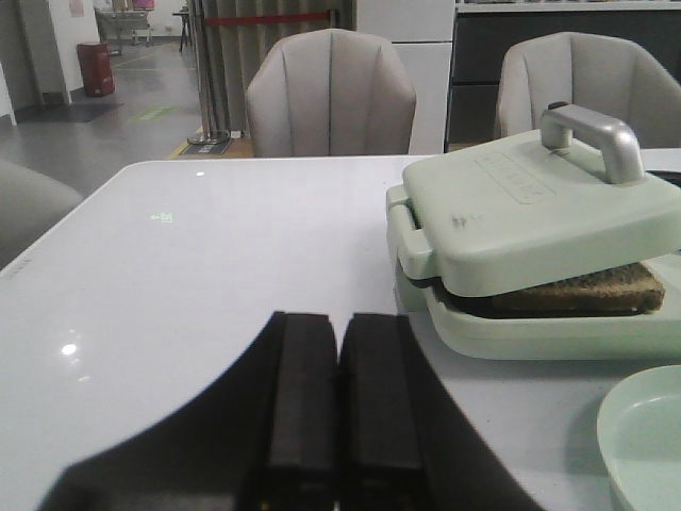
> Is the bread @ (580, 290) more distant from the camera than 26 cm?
Yes.
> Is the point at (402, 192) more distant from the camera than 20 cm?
Yes.
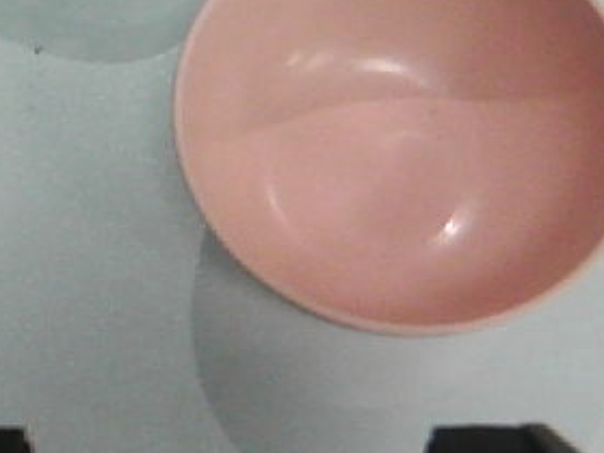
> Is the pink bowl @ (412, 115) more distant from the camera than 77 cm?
No.
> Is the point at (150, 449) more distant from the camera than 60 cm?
No.
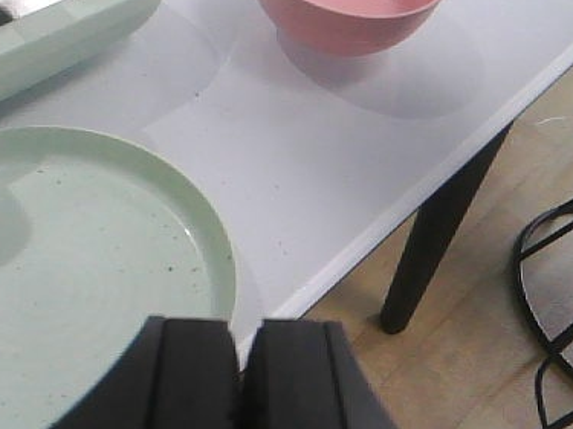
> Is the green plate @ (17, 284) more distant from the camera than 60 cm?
No.
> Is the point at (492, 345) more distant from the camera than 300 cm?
No.
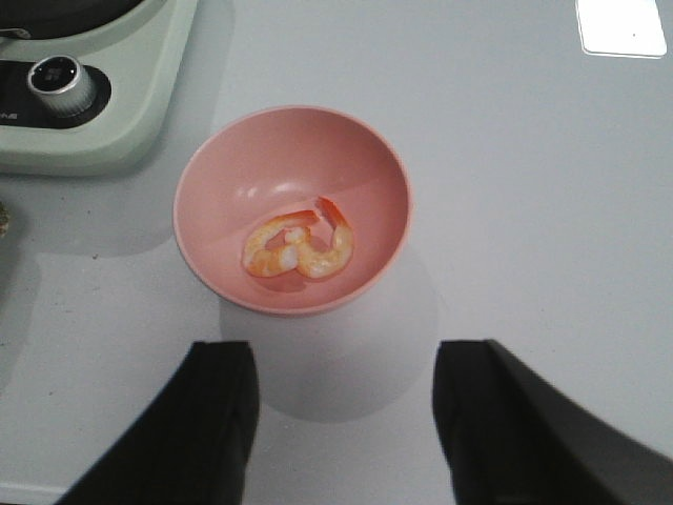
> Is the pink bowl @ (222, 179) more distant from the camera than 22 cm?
Yes.
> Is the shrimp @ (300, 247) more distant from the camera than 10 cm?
Yes.
